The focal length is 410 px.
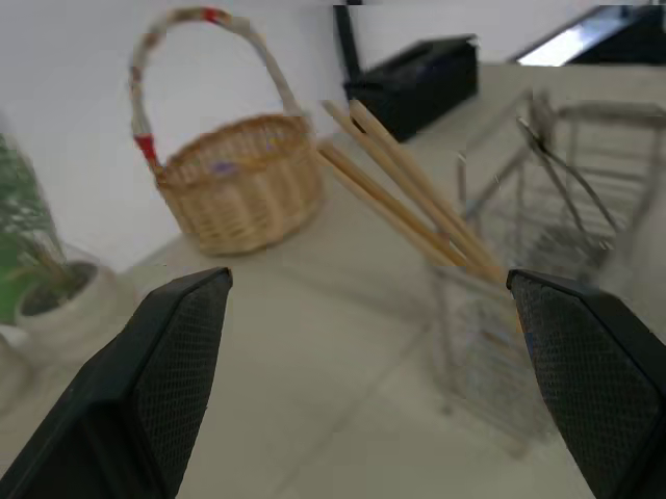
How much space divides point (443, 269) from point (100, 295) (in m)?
0.368

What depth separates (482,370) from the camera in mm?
304

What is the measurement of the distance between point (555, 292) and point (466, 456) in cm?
23.0

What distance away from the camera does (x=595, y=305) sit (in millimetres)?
74

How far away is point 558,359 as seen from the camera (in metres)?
0.082

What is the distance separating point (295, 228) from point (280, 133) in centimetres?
14.7

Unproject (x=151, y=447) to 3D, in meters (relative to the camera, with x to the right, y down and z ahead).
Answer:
(-0.027, 0.030, 0.061)

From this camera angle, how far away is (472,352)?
31.7 centimetres

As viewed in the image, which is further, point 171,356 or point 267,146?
point 267,146

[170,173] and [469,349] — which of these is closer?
[469,349]

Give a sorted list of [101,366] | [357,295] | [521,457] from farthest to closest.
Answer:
[357,295] → [521,457] → [101,366]

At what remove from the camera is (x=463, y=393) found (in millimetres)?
301

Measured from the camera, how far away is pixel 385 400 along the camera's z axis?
0.318 meters

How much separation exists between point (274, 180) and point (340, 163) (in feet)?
0.950

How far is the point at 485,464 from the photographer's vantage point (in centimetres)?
26.3

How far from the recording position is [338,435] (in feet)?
1.006

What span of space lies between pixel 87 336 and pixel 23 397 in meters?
0.090

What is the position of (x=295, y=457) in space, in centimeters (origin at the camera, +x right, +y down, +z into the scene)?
(-2.8, 15.5, 30.3)

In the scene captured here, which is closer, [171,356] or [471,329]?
[171,356]

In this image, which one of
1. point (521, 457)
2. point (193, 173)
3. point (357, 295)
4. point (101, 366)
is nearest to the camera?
point (101, 366)

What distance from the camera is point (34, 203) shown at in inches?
15.62

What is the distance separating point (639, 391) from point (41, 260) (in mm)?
479

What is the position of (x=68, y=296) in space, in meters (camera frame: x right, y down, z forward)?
(-0.267, 0.049, 0.413)
